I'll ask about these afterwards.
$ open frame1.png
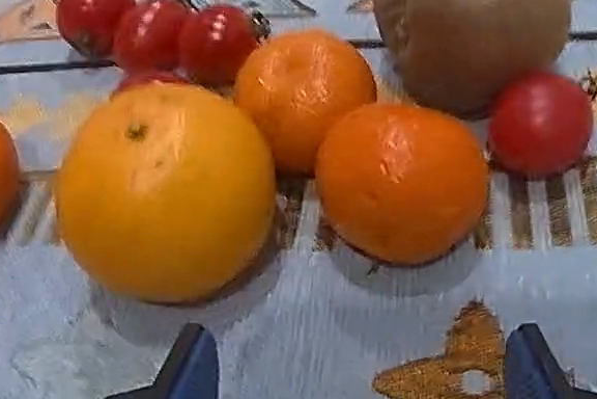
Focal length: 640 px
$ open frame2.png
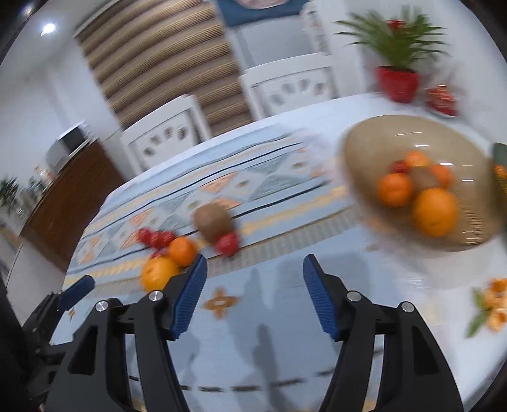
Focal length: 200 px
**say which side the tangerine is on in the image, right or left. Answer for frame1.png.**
Right.

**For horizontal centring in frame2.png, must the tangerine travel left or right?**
Left.

